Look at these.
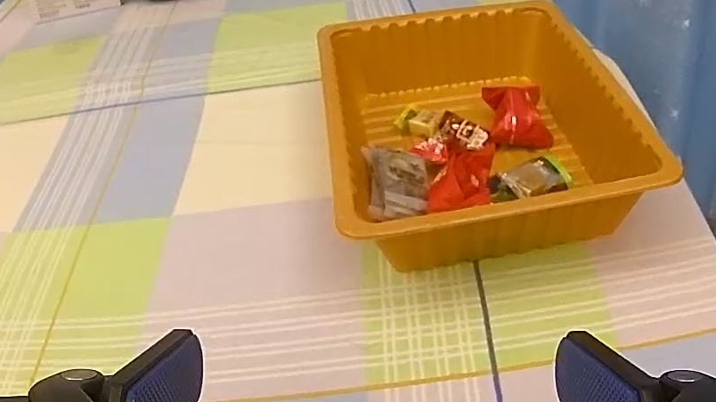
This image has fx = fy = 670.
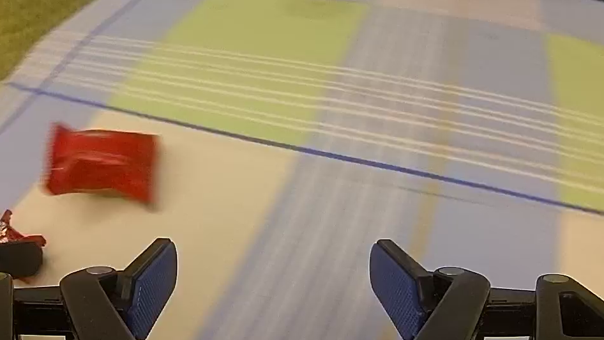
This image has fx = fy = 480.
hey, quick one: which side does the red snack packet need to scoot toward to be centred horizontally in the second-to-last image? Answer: left
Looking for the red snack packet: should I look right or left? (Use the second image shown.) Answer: left
